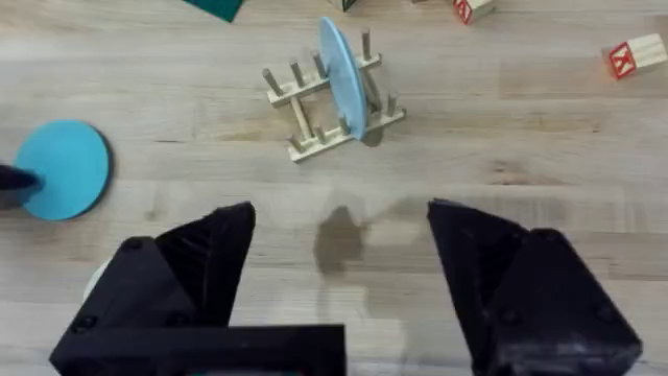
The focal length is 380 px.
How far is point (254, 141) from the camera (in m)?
0.422
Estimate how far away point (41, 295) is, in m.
0.420
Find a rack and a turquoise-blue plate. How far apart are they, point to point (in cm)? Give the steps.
Rack: at (312, 110), depth ~ 42.0 cm
Turquoise-blue plate: at (64, 166), depth ~ 43.5 cm
Gap in the image plane ~ 29.2 cm
Depth gap = 43.5 - 42.0 = 1.5 cm
Distance = sqrt(gap in the image plane**2 + depth gap**2) = sqrt(29.2**2 + 1.5**2) = 29.2 cm
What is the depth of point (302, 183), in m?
0.411
